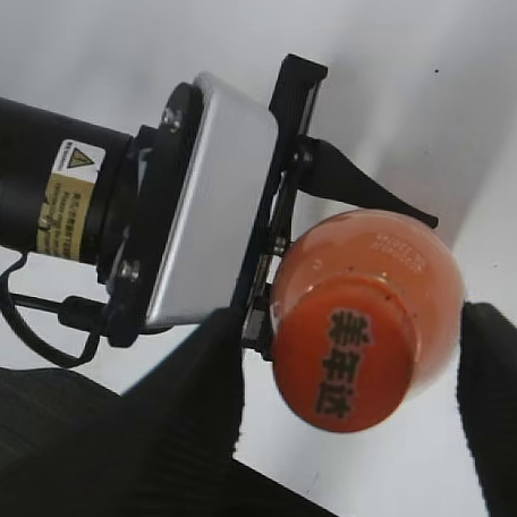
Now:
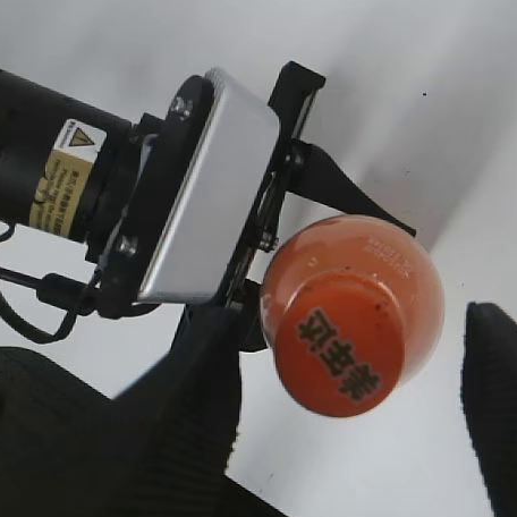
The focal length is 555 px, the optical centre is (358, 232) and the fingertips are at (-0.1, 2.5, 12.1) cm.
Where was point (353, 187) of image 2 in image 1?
[365, 179]
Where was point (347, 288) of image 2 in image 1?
[352, 290]
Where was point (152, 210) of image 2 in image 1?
[151, 231]
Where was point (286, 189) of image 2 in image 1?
[297, 188]
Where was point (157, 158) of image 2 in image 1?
[151, 174]
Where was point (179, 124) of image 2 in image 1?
[170, 136]
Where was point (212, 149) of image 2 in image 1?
[207, 159]
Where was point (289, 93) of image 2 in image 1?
[290, 89]
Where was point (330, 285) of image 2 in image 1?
[334, 288]
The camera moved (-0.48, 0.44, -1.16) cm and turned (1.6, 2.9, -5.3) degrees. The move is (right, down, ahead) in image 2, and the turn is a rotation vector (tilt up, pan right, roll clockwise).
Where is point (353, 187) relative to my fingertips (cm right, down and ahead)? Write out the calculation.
Match in image 1: (365, 179)
Lens distortion: small, but the parallax is too slight for a reliable depth
Depth by eye ≈ 25.9 cm
Right of the camera = (x − centre x) × depth ÷ focal length = (353 − 358) × 25.9 ÷ 555 = -0.2 cm
Down from the camera = (y − centre y) × depth ÷ focal length = (187 − 232) × 25.9 ÷ 555 = -2.1 cm
From the fingertips = (right, down, depth) − fingertips = (-0.2, -2.1, 25.9) − (-0.1, 2.5, 12.1) = (-0.1, -4.6, 13.8) cm
Between the fingers? no
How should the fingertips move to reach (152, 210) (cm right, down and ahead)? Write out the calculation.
Match in image 1: (151, 231)
Lens distortion: small
Without the rotation = (151, 231) rotated by (-1.6, -2.9, 5.3) degrees = (119, 226)
Disparity in x = 119 − 152 = -33 px
Pixels from centre = 119 − 358 = -239 px
Depth = (focal length × move right − pixels from centre × move ahead) ÷ disparity = (555 × (-0.48) − (-239) × (-1.16)) ÷ (-33) = (-266.4 − 277.24) ÷ (-33) = -543.64 ÷ (-33) = 16.5 cm
Right of the camera = (x − centre x) × depth ÷ focal length = (152 − 358) × 16.5 ÷ 555 = -6.1 cm
Down from the camera = (y − centre y) × depth ÷ focal length = (210 − 232) × 16.5 ÷ 555 = -0.7 cm
From the fingertips = (right, down, depth) − fingertips = (-6.1, -0.7, 16.5) − (-0.1, 2.5, 12.1) = (-6.0, -3.2, 4.4) cm
Between the fingers? no
